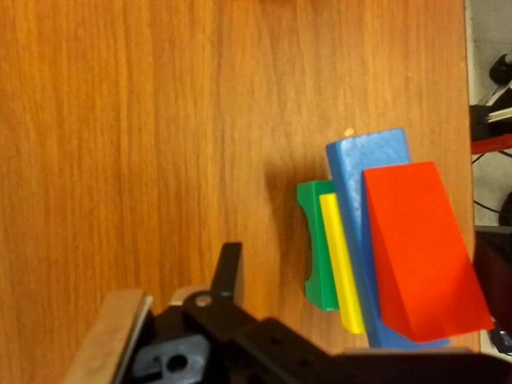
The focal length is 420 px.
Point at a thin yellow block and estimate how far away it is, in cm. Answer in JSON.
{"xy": [343, 260], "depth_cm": 18.1}
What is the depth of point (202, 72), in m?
0.214
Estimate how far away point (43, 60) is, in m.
0.199
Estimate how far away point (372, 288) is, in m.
0.168
